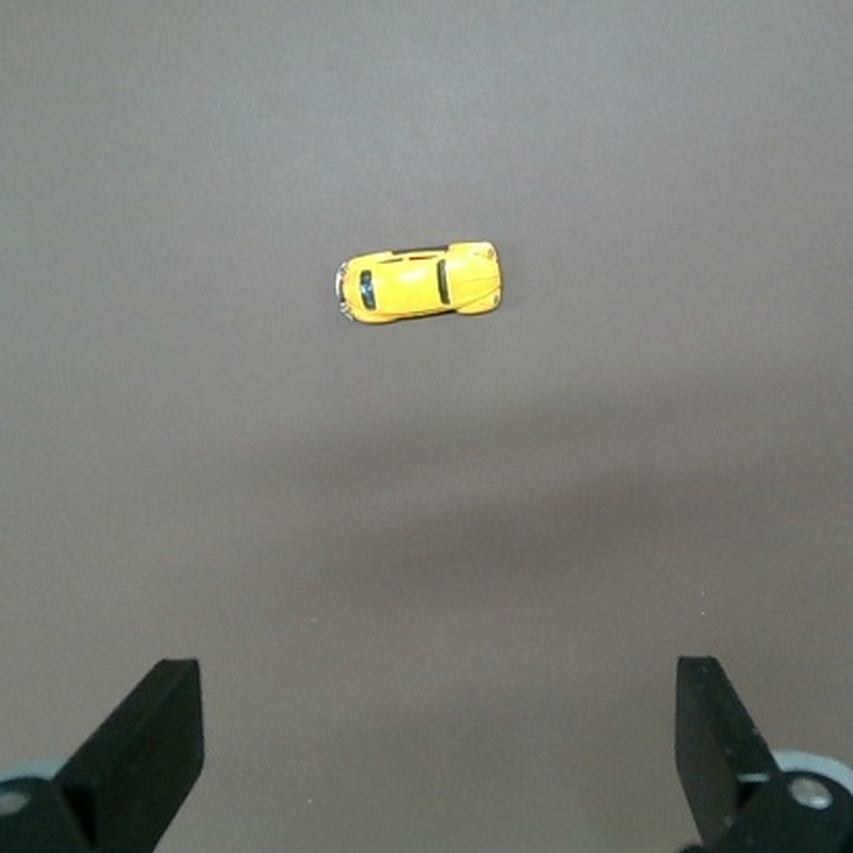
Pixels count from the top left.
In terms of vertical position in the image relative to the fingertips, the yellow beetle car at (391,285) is further up.
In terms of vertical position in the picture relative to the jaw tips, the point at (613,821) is further down.
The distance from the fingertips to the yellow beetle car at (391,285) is 387 millimetres.
